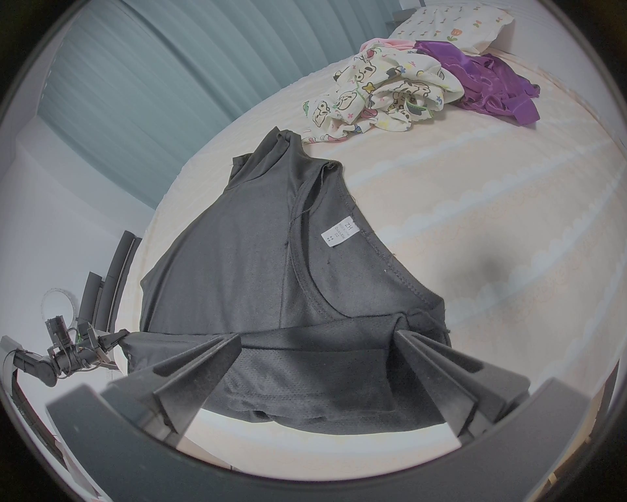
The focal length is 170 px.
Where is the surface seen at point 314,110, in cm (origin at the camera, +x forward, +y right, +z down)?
(22.9, 0.2, -23.2)

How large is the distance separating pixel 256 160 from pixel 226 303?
0.855 ft

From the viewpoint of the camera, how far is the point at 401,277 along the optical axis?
0.116 metres

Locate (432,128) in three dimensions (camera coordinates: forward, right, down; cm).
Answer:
(16.0, 15.3, -15.8)

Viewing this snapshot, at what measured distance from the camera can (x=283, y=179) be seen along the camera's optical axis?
9.00 inches

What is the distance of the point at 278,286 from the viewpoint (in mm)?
156

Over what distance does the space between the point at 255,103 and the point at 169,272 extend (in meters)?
1.456

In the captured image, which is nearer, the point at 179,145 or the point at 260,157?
the point at 260,157

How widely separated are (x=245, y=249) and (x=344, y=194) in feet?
0.444

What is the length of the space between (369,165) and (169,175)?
7.547 ft

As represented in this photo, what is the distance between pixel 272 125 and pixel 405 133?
1.272 ft

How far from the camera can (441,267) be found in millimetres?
107

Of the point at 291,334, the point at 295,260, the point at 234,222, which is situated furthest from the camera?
the point at 234,222

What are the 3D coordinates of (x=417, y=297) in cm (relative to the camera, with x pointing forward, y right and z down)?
(10.5, 7.3, 3.2)

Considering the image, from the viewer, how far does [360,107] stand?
0.181 m

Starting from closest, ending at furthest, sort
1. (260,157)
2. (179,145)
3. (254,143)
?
(260,157), (254,143), (179,145)

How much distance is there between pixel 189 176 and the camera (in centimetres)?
69.0

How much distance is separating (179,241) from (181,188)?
560 millimetres

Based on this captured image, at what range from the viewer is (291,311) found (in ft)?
0.437

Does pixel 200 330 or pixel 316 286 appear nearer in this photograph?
pixel 316 286

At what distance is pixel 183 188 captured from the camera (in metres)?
0.616

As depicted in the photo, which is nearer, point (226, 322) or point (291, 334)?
point (291, 334)

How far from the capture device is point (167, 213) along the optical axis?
0.587 m
